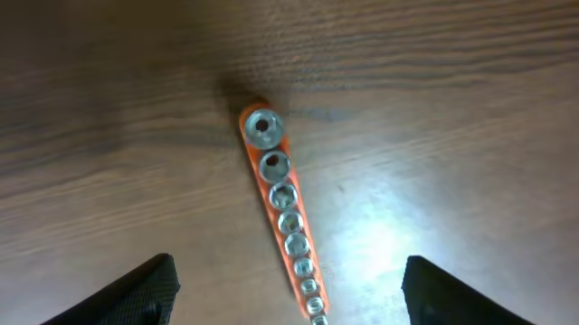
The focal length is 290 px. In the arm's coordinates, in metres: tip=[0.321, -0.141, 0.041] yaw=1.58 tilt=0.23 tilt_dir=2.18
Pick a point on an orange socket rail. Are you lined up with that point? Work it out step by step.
Orange socket rail: at (299, 201)
Spot straight below the gripper: (270, 214)
Gap right in the picture ≈ 0.015 m
Gap up in the picture ≈ 0.001 m
Picture right, in the arm's axes = (cos(yaw), sin(yaw)) = (cos(1.58), sin(1.58)) = (-0.009, 1.000)
Picture up, in the arm's axes = (-sin(yaw), cos(yaw)) = (-1.000, -0.009)
Move = gap right × picture right + gap up × picture up = 0.015 × (-0.009, 1.000) + 0.001 × (-1.000, -0.009) = (-0.001, 0.015) m
Goal = tip + move = (0.321, -0.141) + (-0.001, 0.015) = (0.320, -0.126) m
Distance to move = √((-0.001)² + 0.015²) = 0.015 m
Lined up (within 0.02 m)? 0.015 < 0.02, so yes
